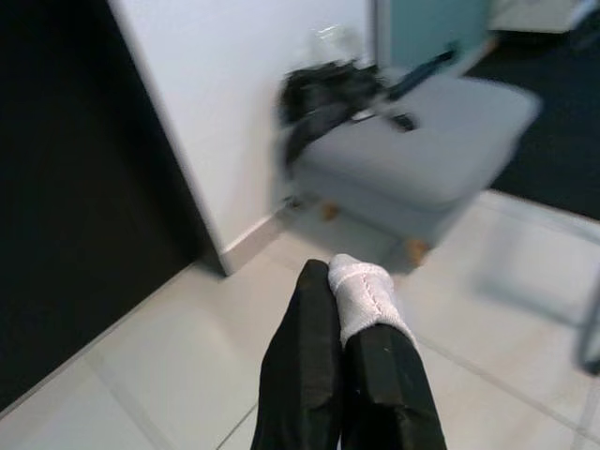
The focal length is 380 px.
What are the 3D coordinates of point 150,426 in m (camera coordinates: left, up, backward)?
(0.347, -0.440, -0.826)

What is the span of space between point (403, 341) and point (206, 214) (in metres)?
0.931

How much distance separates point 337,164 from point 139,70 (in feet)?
1.494

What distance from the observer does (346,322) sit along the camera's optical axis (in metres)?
0.071

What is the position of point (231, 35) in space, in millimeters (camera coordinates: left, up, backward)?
(170, 411, -822)

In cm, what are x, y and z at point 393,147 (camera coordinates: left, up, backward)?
(-19.3, 17.6, -87.3)

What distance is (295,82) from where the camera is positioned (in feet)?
3.087

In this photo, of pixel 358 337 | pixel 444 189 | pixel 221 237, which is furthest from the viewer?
pixel 221 237

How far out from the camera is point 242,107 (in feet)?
2.982

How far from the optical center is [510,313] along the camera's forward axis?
0.923m

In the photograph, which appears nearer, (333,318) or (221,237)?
(333,318)

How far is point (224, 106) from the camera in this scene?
87.4 centimetres

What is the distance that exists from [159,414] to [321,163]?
2.220 feet

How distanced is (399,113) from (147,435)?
3.098ft

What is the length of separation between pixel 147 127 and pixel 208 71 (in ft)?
0.586

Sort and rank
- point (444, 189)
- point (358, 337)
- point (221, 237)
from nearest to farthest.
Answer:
1. point (358, 337)
2. point (444, 189)
3. point (221, 237)

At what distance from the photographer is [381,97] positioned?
3.311 feet

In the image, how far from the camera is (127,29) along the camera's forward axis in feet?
2.262

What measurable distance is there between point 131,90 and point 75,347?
0.643 meters

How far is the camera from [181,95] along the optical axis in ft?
2.626

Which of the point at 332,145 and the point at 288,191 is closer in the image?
the point at 332,145

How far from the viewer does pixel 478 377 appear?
822mm

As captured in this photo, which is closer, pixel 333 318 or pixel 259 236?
pixel 333 318
